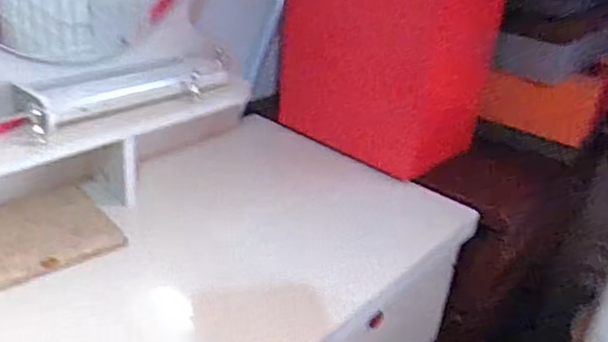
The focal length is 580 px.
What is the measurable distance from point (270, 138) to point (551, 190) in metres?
0.41

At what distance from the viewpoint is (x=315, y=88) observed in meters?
0.81

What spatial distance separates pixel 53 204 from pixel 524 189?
2.127 ft

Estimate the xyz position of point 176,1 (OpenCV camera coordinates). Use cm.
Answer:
(-15.5, -20.6, 69.0)

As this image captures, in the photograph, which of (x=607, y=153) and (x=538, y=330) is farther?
(x=607, y=153)

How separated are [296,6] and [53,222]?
0.43m

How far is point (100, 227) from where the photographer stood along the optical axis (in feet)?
1.91

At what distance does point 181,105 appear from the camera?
0.65 metres

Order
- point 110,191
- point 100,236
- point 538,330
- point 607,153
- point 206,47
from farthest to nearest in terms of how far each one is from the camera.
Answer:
point 607,153 > point 538,330 > point 206,47 > point 110,191 > point 100,236

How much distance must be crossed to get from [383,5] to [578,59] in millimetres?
280

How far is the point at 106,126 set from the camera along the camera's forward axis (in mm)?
589

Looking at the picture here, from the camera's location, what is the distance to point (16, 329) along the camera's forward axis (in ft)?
1.51

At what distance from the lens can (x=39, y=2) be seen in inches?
48.40

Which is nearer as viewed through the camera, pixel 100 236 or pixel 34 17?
pixel 100 236

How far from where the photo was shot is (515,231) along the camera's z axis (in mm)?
879

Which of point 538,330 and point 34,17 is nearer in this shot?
point 538,330

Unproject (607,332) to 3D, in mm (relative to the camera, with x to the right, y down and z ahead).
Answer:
(323, 172, 631)

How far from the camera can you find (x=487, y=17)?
28.29 inches

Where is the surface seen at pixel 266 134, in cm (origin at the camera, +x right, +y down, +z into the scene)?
(-5.6, -5.4, 85.2)

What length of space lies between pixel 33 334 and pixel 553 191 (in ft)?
2.24

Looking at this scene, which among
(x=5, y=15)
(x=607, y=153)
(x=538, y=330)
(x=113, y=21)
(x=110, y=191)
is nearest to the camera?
(x=110, y=191)

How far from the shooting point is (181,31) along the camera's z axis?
0.71m

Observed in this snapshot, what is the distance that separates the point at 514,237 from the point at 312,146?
336mm
